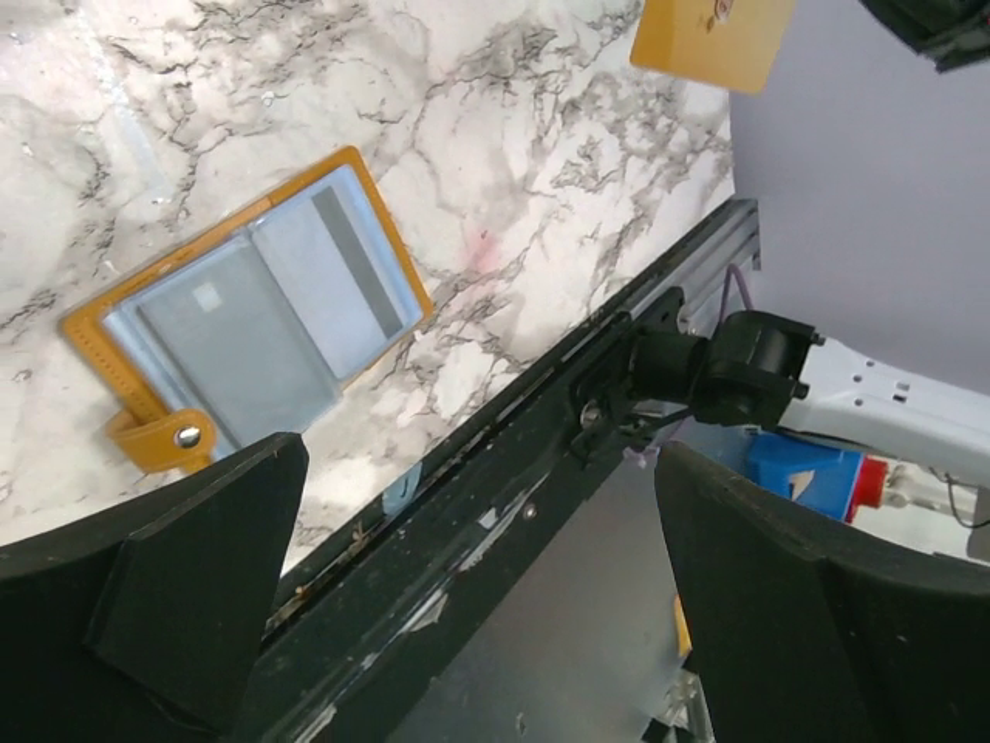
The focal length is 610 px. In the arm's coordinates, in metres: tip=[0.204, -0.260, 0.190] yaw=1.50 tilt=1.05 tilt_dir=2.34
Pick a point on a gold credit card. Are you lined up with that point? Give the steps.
Gold credit card: at (720, 42)
Going straight down, the gripper lands at: (189, 380)
Offset right in the picture ≈ 0.144 m
Offset up in the picture ≈ 0.133 m
Picture right, in the arm's axes = (cos(yaw), sin(yaw)) = (cos(1.50), sin(1.50)) = (0.071, 0.997)
Picture up, in the arm's axes = (-sin(yaw), cos(yaw)) = (-0.997, 0.071)
Move = offset right × picture right + offset up × picture up = 0.144 × (0.071, 0.997) + 0.133 × (-0.997, 0.071) = (-0.122, 0.153) m
Goal = tip + move = (0.204, -0.260) + (-0.122, 0.153) = (0.082, -0.107) m
Length of the move = √((-0.122)² + 0.153²) = 0.196 m
Lined up (within 0.02 m)? 0.196 ≥ 0.02, so no
